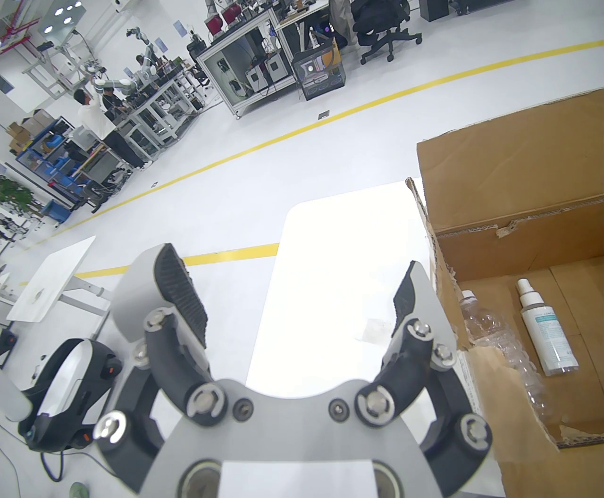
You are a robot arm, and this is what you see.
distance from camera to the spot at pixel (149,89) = 3.9 m
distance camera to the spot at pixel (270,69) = 2.7 m
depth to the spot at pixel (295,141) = 2.2 m
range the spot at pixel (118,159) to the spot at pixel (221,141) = 3.0 m
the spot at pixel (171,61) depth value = 4.4 m
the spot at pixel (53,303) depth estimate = 1.2 m
